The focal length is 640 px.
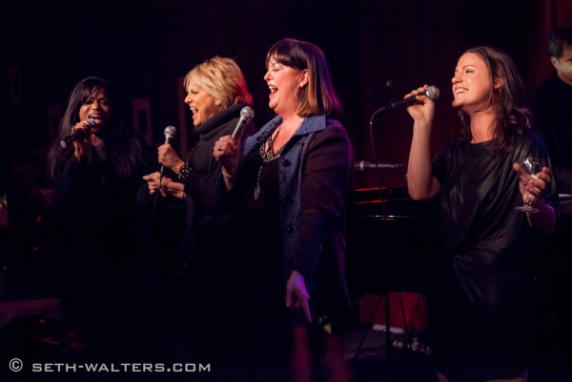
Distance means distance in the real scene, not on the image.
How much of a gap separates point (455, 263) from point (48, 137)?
6574 mm

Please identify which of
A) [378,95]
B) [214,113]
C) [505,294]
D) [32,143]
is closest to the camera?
[505,294]

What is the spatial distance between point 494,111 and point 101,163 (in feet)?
6.76

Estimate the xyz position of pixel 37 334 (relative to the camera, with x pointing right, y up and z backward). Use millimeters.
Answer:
(-2201, -1272, -5695)

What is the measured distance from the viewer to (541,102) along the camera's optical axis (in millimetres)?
4027

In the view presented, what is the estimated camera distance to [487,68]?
2531 millimetres

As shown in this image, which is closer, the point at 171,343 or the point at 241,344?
the point at 241,344

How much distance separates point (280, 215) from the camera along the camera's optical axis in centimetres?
246

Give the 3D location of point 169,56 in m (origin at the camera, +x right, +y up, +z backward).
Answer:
(-1.30, 1.50, -7.17)

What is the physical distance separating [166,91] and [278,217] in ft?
16.6

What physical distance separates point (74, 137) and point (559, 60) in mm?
2879

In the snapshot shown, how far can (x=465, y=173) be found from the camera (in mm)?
2502

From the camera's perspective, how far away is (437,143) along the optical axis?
544cm

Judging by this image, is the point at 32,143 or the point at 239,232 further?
the point at 32,143

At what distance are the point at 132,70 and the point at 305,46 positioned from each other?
5098 millimetres

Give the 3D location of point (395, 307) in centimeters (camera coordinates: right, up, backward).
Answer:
(100, -107, -588)

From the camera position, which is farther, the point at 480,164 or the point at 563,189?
the point at 563,189

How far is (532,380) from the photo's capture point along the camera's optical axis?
3760mm

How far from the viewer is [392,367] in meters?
4.51

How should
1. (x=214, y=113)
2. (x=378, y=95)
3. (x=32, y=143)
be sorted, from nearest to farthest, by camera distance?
(x=214, y=113) → (x=378, y=95) → (x=32, y=143)

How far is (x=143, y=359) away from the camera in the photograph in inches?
173

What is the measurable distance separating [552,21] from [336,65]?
190cm

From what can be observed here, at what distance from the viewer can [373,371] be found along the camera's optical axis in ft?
14.6
